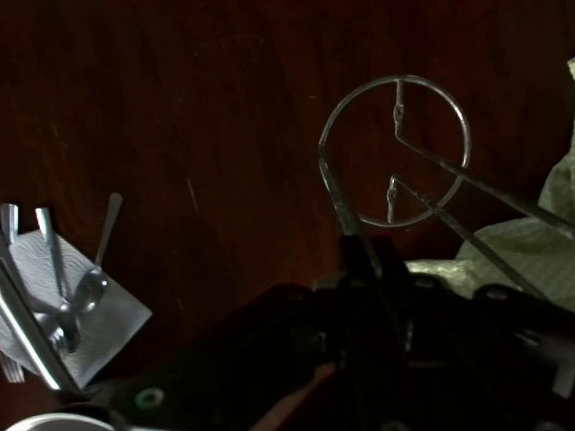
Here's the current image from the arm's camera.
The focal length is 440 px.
Determine the distance from the surface at 96,366 to the surface at 220,66.
Answer:
~35.8 cm
Estimate, in the real 3D scene, the distance from the surface at 371,180 to the surface at 393,194.
Answer:
~2.8 cm
How far does the surface at 484,25 lie from the point of view of this shot?
Answer:
It's 43.5 cm away.
Need depth of the surface at 490,169 from the camera.
Answer:
Looks like 45.2 cm.
Camera-to-surface at 96,366 range?
Answer:
Somewhere near 49.5 cm.
What distance is the surface at 319,155 from the camera at?
Answer:
Around 45.8 cm.
